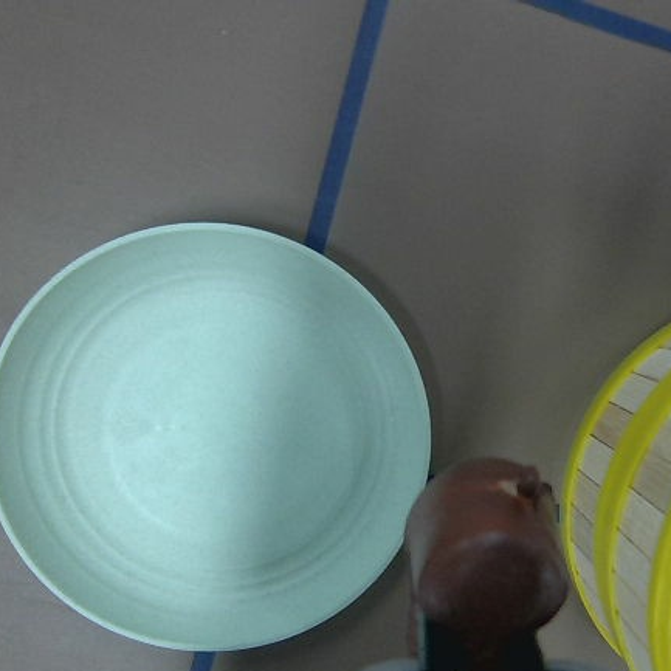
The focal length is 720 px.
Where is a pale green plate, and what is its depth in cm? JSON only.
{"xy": [146, 451], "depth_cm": 34.5}
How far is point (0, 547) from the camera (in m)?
0.349
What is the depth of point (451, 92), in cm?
33.8
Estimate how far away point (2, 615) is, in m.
0.353
